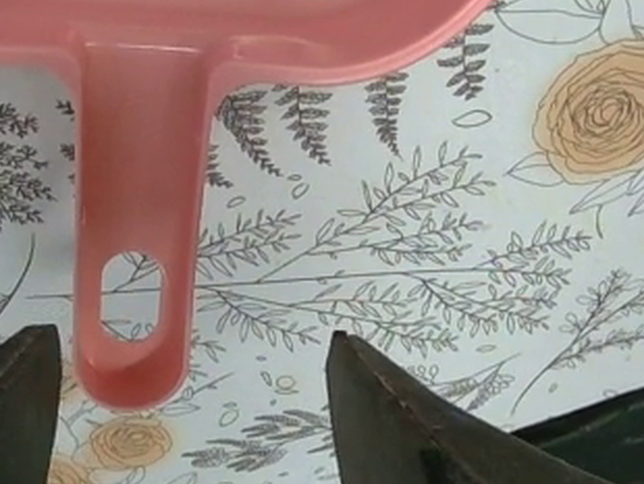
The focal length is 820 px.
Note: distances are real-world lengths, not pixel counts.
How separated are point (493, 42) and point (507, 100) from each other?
0.055ft

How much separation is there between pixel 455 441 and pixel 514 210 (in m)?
0.14

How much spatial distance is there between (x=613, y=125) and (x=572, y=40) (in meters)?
0.03

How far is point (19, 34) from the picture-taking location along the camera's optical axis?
14.5cm

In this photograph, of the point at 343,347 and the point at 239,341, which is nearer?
the point at 343,347

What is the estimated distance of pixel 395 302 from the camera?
24.5 cm

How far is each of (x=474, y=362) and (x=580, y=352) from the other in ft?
0.11

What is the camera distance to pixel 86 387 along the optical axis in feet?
0.58

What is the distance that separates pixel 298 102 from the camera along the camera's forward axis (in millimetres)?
199

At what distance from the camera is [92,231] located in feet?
0.55

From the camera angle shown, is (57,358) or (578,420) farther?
(578,420)

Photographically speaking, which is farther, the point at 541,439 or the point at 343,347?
the point at 541,439

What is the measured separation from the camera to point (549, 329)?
0.26 metres

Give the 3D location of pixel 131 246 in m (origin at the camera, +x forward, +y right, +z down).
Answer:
(0.170, -0.041, 0.001)

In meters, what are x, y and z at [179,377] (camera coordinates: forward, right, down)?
(0.187, -0.033, 0.031)

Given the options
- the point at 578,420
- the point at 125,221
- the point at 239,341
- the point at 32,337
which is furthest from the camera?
the point at 578,420

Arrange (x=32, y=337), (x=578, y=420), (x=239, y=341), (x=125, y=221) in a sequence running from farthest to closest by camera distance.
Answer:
(x=578, y=420) → (x=239, y=341) → (x=125, y=221) → (x=32, y=337)

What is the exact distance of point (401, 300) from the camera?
0.806ft

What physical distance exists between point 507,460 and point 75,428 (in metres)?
0.20

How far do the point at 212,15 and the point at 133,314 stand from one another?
0.318 feet

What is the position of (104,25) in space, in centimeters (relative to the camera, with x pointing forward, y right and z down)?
(15.4, -4.2, -4.2)

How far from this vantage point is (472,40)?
198 mm

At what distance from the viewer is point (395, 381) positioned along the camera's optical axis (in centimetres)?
11.7
